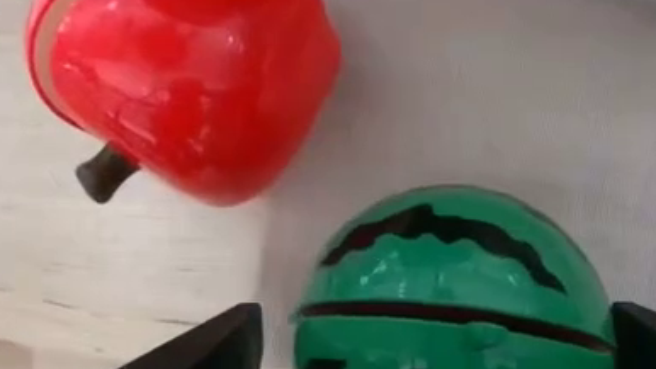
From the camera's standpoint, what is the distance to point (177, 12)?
0.111 m

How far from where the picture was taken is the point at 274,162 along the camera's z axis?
0.119m

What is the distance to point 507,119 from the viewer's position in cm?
13.4

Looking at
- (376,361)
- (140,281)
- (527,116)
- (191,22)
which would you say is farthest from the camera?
(140,281)

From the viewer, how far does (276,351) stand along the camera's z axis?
6.08 inches

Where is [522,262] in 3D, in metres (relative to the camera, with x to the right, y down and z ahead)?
(0.031, 0.012, 0.084)

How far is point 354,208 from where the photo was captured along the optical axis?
0.147 meters

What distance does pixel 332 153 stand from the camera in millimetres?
151

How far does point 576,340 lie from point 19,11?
0.188 metres

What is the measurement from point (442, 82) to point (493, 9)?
2.1 cm

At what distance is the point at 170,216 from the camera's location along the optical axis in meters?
0.167

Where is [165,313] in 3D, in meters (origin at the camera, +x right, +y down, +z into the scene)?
(-0.047, 0.038, 0.166)

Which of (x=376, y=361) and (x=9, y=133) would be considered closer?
(x=376, y=361)

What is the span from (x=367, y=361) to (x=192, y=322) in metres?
0.092

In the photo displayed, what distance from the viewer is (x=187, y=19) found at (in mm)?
111

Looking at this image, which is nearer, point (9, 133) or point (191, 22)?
point (191, 22)

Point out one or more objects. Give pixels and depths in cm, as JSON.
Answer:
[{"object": "watermelon", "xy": [451, 344], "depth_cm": 8.0}]

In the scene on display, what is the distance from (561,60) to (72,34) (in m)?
0.106
